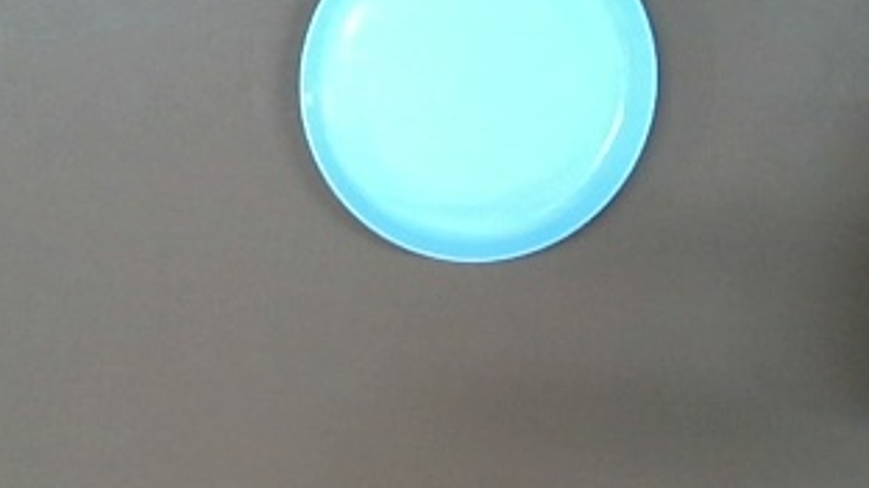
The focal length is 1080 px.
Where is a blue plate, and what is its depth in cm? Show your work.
Location: (480, 51)
Opposite edges: (302, 82), (655, 82)
Apparent span = 655 − 302 = 353 px
True span ≈ 18.5 cm
Depth = focal length × true span ÷ apparent span = 1080 × 18.5 ÷ 353 = 56.6 cm
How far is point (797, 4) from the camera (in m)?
0.562
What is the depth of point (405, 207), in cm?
59.3
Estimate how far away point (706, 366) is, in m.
0.607
